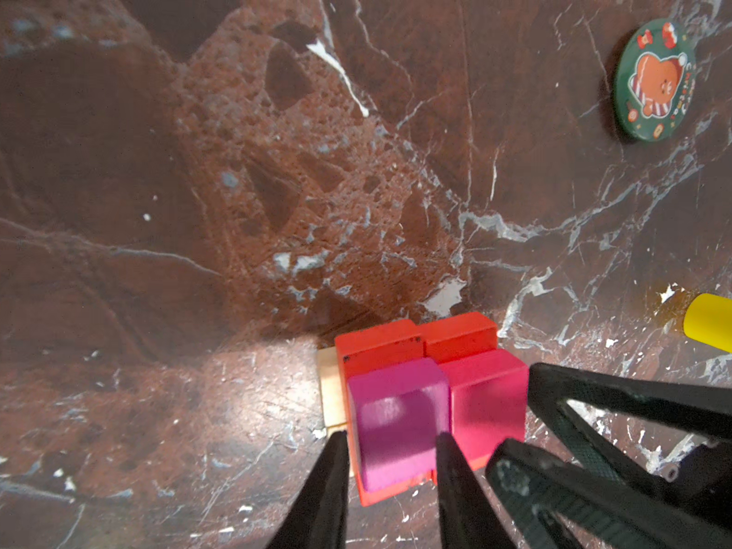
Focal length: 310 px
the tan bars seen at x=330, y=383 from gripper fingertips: 3 centimetres
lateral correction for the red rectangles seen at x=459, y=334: right
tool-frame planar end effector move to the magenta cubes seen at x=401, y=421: right by 0 centimetres, then up by 1 centimetre
